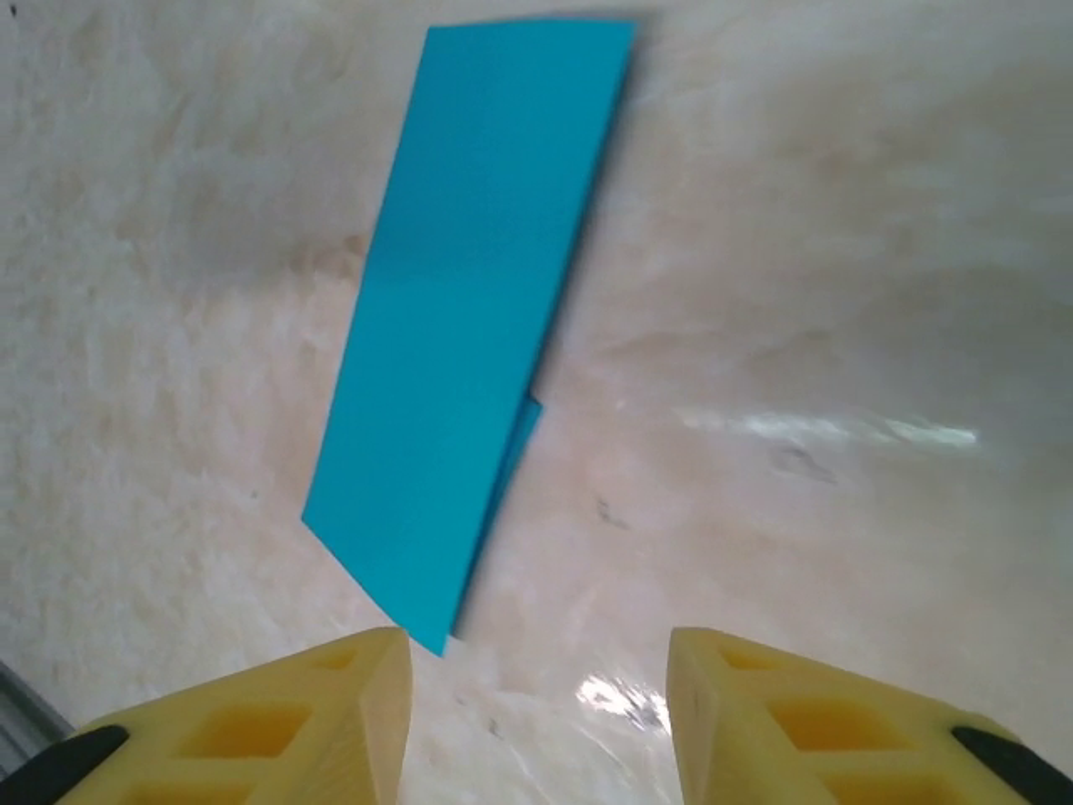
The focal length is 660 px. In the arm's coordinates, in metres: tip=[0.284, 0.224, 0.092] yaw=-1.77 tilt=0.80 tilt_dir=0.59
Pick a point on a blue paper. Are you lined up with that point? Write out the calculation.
Blue paper: pixel (512, 101)
Spot straight below the gripper: (740, 577)
Offset right in the image ≈ -0.065 m
Offset up in the image ≈ 0.139 m
Image right, in the arm's axes = (cos(yaw), sin(yaw)) = (cos(-1.77), sin(-1.77)) = (-0.198, -0.980)
Image up, in the arm's axes = (-sin(yaw), cos(yaw)) = (0.980, -0.198)
Move = offset right × image right + offset up × image up = -0.065 × (-0.198, -0.980) + 0.139 × (0.980, -0.198) = (0.149, 0.036) m
Target = tip + move = (0.284, 0.224) + (0.149, 0.036) = (0.433, 0.260) m
Length of the move = √(0.149² + 0.036²) = 0.153 m
Lined up (within 0.02 m)? 0.153 ≥ 0.02, so no
